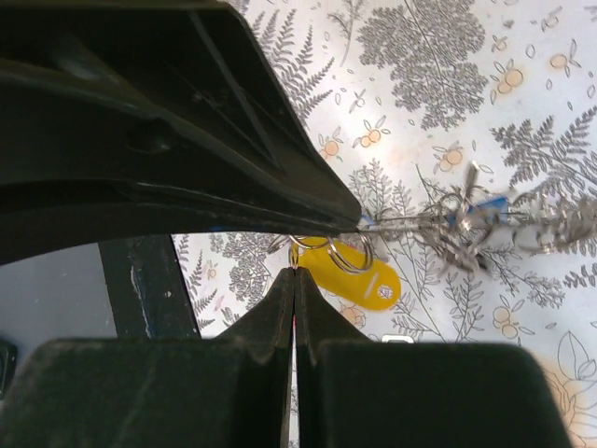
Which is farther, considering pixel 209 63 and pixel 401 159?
pixel 401 159

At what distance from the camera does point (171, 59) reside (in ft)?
0.325

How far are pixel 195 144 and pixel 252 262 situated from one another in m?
0.258

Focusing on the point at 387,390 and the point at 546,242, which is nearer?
the point at 387,390

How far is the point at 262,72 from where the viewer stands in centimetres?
11.6

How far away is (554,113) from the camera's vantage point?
0.718ft

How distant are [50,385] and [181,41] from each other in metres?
0.091

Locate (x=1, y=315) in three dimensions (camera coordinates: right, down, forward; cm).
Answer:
(-48.2, 14.1, 58.7)

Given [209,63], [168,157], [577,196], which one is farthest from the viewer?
[577,196]

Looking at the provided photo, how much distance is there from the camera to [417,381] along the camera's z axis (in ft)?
0.103

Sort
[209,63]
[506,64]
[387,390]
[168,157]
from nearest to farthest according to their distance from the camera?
[387,390] → [168,157] → [209,63] → [506,64]

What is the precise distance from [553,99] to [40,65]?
25.8 cm

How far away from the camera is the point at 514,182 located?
0.226 m

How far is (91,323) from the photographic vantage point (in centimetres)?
45.0

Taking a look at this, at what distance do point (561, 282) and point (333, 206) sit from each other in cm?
17.3

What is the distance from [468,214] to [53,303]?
0.537 metres

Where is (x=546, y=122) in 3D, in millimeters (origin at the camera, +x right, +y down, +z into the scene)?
(150, -64, 221)

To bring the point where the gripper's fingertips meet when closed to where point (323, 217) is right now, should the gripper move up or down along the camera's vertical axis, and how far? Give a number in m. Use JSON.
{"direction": "up", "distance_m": 0.023}

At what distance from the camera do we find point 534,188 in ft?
0.722

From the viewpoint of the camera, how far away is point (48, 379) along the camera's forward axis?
3.2 centimetres

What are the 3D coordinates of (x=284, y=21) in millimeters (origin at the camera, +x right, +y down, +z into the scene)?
(-14, -191, 338)

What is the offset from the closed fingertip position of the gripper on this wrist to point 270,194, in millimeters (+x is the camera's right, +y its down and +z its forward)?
(-6, -28, -53)

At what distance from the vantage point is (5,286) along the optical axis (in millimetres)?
593

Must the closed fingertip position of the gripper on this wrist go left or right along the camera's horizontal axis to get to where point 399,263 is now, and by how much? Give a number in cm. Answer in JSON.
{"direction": "right", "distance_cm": 7.2}

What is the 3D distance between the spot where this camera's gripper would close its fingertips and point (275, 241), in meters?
0.169

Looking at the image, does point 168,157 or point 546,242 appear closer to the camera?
point 168,157

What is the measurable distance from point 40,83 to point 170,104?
0.042m
